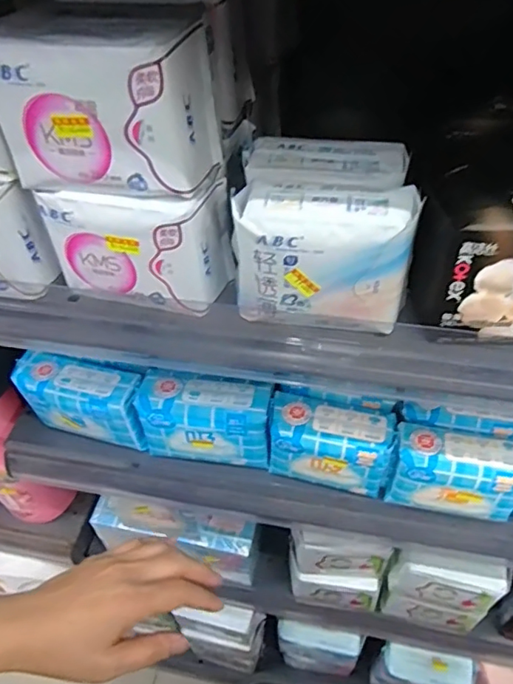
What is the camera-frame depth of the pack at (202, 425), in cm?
52.6
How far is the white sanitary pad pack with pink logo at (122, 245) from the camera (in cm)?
34.9
